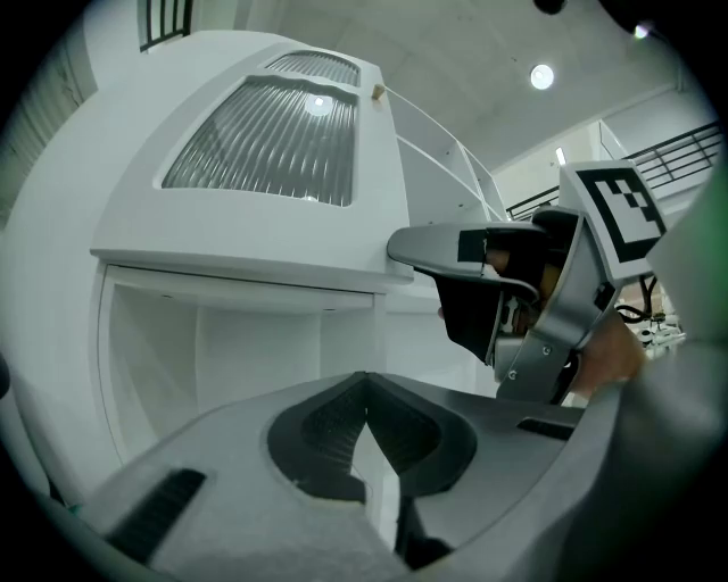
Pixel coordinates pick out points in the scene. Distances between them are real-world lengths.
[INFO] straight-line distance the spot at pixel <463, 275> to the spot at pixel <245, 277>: 15.3 centimetres.
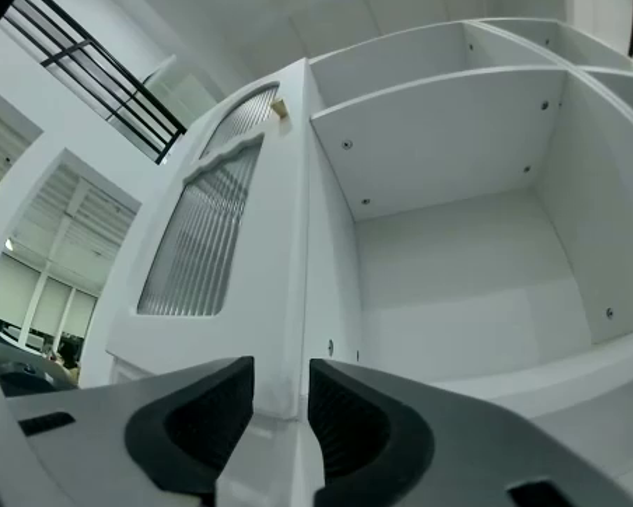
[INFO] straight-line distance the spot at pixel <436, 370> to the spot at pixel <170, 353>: 34.1 centimetres.
